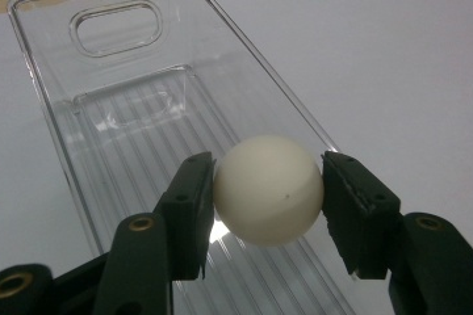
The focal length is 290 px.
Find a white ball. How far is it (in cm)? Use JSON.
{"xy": [268, 185], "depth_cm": 8.4}
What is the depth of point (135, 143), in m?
0.19
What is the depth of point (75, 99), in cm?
20.1
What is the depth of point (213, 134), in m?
0.20
